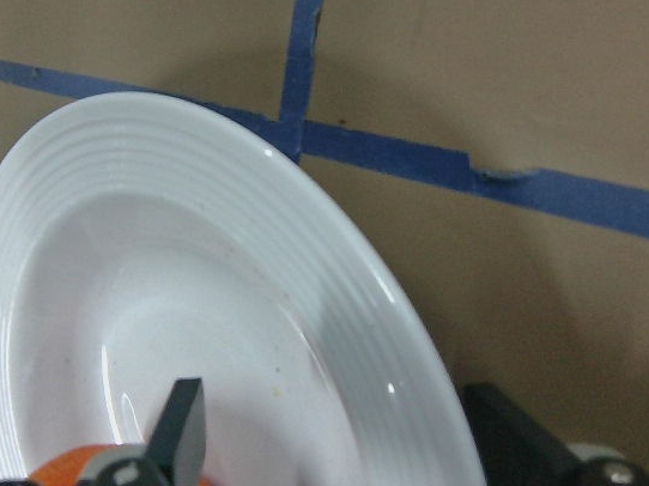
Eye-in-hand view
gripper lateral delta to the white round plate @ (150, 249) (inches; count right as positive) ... -2.3
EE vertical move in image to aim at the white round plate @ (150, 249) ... up
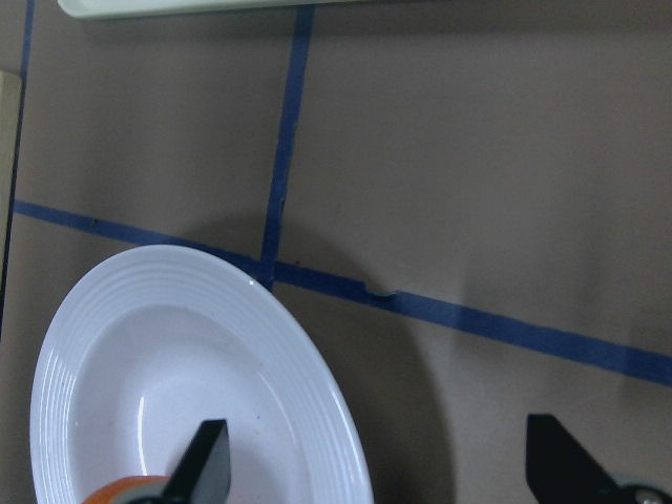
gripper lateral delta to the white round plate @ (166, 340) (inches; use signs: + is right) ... -4.0
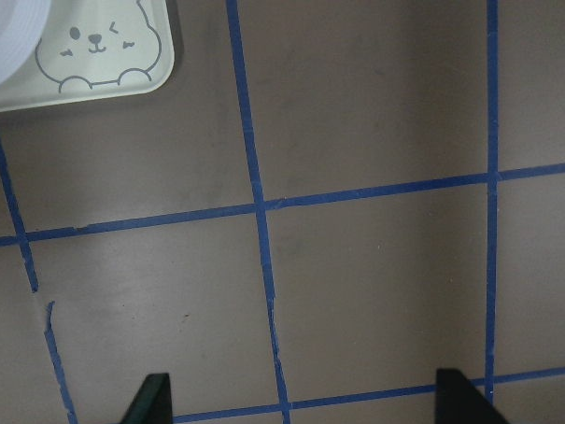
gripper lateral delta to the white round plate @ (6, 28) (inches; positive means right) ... -9.6
